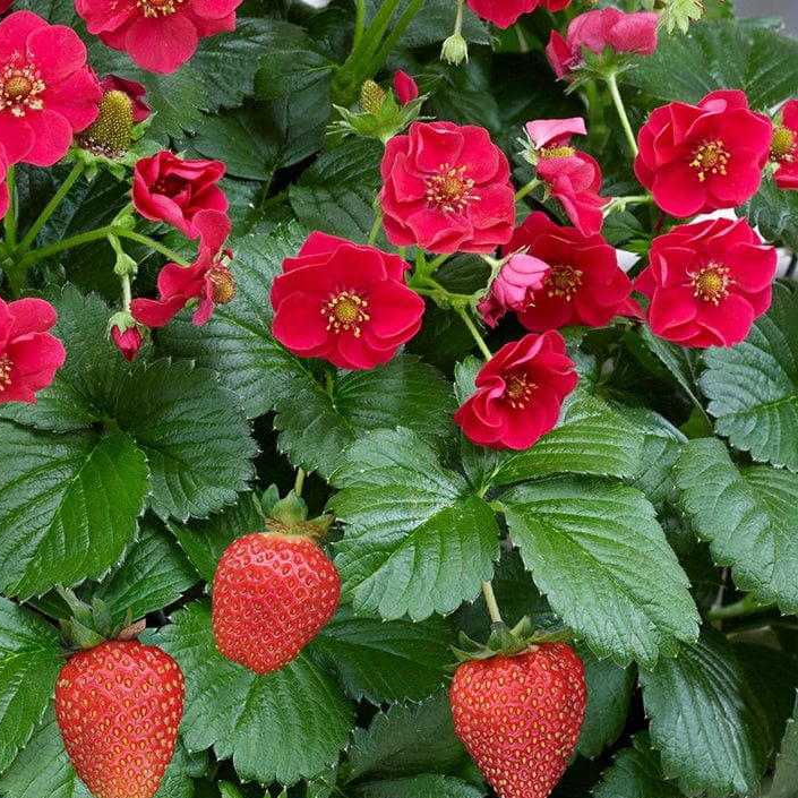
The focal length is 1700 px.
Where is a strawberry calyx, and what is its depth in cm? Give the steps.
Pixel: (508, 641)
Opposite edges: (453, 651), (571, 629)
Apparent span = sqrt((571 - 453)^2 + (651 - 629)^2) = 120 px
Real span ≈ 2.7 cm
Distance from the camera = focal length * real span / apparent span = 1700 * 2.7 / 120 = 38.2 cm
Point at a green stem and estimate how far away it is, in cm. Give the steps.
Pixel: (49, 209)
Opposite edges: (16, 257), (82, 163)
Apparent span = sqrt((82 - 16)^2 + (257 - 163)^2) = 115 px
Real span ≈ 2.8 cm
Distance from the camera = focal length * real span / apparent span = 1700 * 2.8 / 115 = 41.4 cm
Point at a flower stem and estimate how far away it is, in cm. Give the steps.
Pixel: (621, 112)
Opposite edges: (608, 73), (636, 155)
Apparent span = sqrt((636 - 608)^2 + (155 - 73)^2) = 87 px
Real span ≈ 2.3 cm
Distance from the camera = focal length * real span / apparent span = 1700 * 2.3 / 87 = 44.9 cm
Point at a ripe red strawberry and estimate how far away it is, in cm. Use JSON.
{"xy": [119, 722], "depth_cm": 37.8}
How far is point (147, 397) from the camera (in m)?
0.420
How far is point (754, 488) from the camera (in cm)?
42.2
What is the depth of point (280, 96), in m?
0.487
